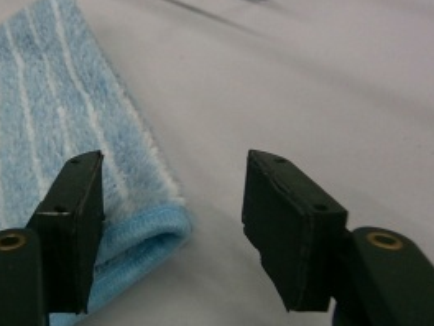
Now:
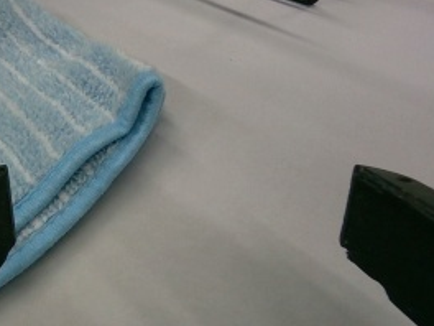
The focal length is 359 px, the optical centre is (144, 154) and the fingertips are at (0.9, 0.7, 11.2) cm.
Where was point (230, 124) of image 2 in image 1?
[182, 125]
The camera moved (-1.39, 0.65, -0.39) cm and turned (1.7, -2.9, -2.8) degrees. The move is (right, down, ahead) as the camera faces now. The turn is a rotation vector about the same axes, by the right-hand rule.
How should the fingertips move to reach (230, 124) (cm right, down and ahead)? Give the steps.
Match in image 1: (182, 125)
Lens distortion: small
With the camera's turn undone = (182, 125) rotated by (-1.7, 2.9, 2.8) degrees = (202, 138)
Shift in x = 202 - 230 = -28 px
Pixels from centre = 202 - 144 = 58 px
Depth = (focal length × move right - pixels from centre × move ahead) / shift = (359 × (-1.39) - 58 × (-0.39)) / (-28) = (-499.01 - (-22.62)) / (-28) = -476.39 / (-28) = 17.0 cm
Right of the camera = (x - centre x) × depth / focal length = (230 - 144) × 17.0 / 359 = 4.1 cm
Down from the camera = (y - centre y) × depth / focal length = (124 - 154) × 17.0 / 359 = -1.4 cm
Offset = (right, down, depth) - fingertips = (4.1, -1.4, 17.0) - (0.9, 0.7, 11.2) = (3.2, -2.1, 5.8) cm
If I closed now, would that point be between the fingertips? no
